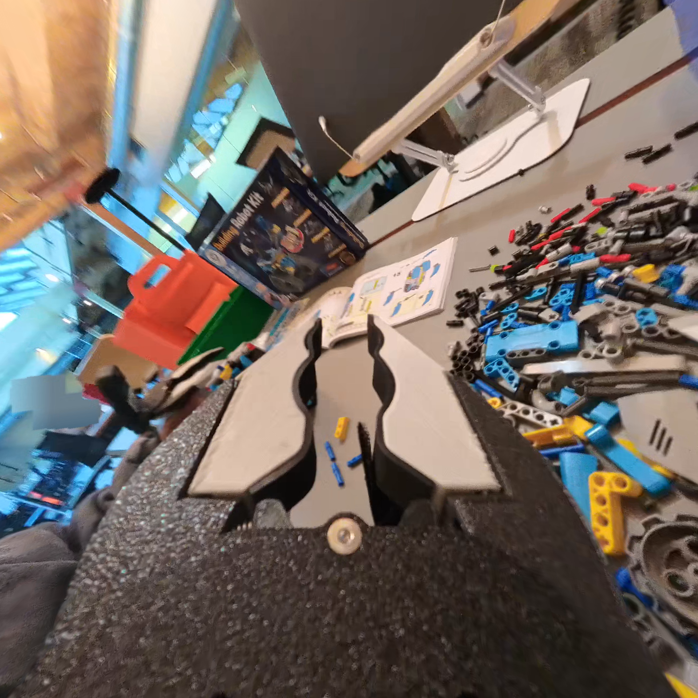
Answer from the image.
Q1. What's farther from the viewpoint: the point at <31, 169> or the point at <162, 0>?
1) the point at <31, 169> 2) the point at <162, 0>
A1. 1) the point at <31, 169>

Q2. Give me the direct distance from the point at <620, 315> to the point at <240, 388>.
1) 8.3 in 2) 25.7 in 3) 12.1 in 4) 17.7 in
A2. 1) 8.3 in

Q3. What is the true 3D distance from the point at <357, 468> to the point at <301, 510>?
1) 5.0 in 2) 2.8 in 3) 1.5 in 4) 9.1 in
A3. 2) 2.8 in

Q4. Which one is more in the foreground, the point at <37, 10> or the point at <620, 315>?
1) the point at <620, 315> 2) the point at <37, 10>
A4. 1) the point at <620, 315>

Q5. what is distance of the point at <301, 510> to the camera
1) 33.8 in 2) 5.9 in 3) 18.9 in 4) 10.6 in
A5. 4) 10.6 in

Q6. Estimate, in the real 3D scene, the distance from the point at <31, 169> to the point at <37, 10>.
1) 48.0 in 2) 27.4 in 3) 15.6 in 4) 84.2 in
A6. 4) 84.2 in

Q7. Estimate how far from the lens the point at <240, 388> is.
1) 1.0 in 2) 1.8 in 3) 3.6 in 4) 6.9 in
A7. 3) 3.6 in

